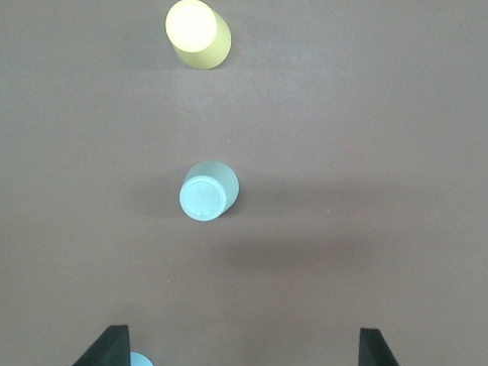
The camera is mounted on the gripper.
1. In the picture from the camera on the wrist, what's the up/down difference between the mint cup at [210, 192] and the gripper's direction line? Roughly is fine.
28 millimetres up in the wrist view.
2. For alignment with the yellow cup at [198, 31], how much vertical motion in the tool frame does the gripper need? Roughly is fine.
About 209 millimetres up.
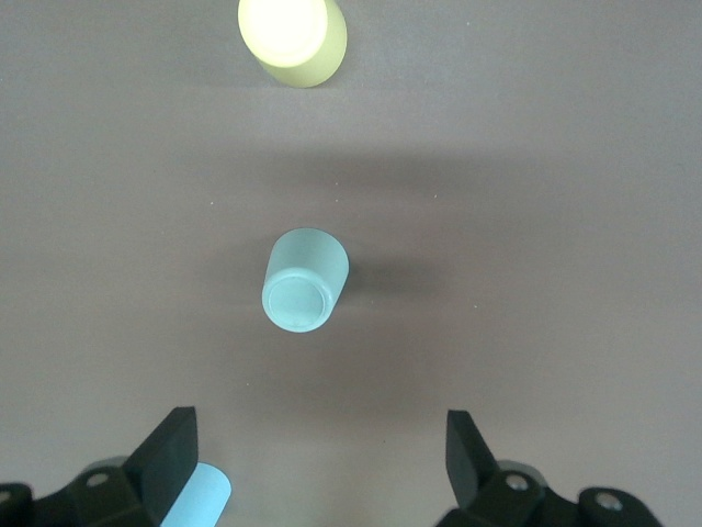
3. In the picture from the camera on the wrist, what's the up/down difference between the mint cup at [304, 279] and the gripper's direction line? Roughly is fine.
30 millimetres up in the wrist view.
